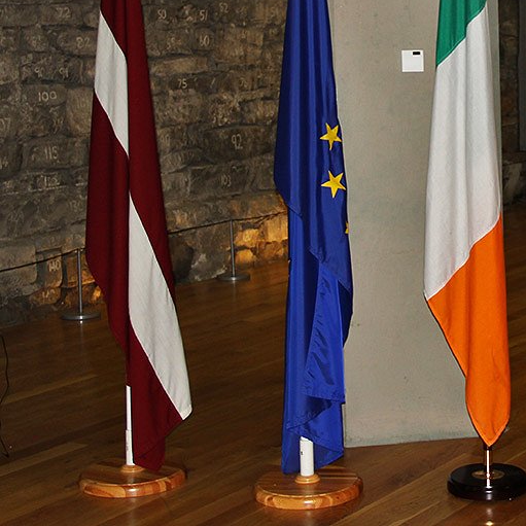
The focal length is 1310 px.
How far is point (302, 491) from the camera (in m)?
4.477
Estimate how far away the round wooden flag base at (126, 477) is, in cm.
464.1
